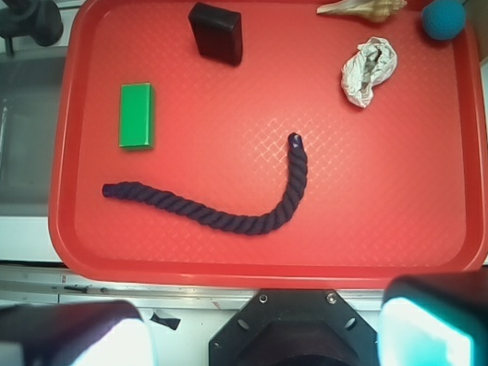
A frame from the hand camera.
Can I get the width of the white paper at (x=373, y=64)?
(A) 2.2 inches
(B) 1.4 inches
(B)
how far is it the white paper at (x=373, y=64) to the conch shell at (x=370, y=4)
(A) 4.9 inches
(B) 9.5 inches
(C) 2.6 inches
(C)
